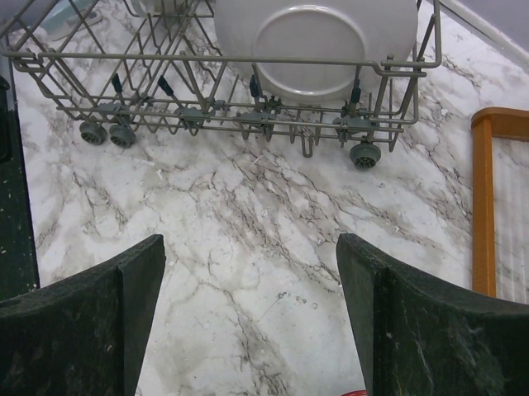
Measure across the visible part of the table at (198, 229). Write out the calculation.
Actual span ≈ 52.8 cm
Endpoints: (37, 251), (470, 194)
Span in the image = √((470 - 37)² + (251 - 194)²) = 437 px
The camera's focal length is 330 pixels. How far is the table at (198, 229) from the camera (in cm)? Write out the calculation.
Distance from the camera = focal length × actual span / span in the image = 330 × 52.8 / 437 = 39.9 cm
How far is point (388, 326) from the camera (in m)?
0.091
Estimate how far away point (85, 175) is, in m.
0.449
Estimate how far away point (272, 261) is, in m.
0.363
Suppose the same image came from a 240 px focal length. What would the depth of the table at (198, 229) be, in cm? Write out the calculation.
Distance from the camera = focal length × actual span / span in the image = 240 × 52.8 / 437 = 29.0 cm
